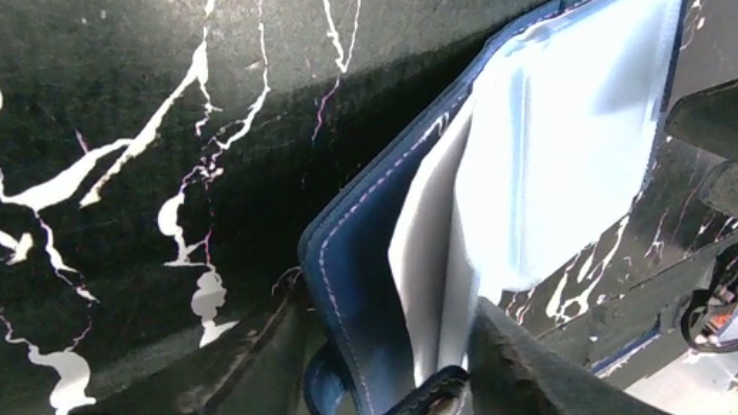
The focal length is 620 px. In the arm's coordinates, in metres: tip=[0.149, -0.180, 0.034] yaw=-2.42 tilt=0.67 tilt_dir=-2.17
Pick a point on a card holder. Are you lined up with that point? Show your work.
Card holder: at (553, 144)
Going straight down, the gripper lands at: (380, 296)
Gap right in the picture ~ 0.070 m
Gap up in the picture ~ 0.010 m
Picture right, in the arm's axes = (cos(yaw), sin(yaw)) = (cos(-2.42), sin(-2.42)) = (-0.751, -0.661)
Picture up, in the arm's axes = (-sin(yaw), cos(yaw)) = (0.661, -0.751)
Move = gap right * picture right + gap up * picture up = 0.070 * (-0.751, -0.661) + 0.010 * (0.661, -0.751) = (-0.046, -0.054) m
Goal = tip + move = (0.149, -0.180) + (-0.046, -0.054) = (0.103, -0.234) m
Distance to move = sqrt((-0.046)**2 + (-0.054)**2) = 0.071 m
Lined up (within 0.02 m)? 0.071 >= 0.02, so no
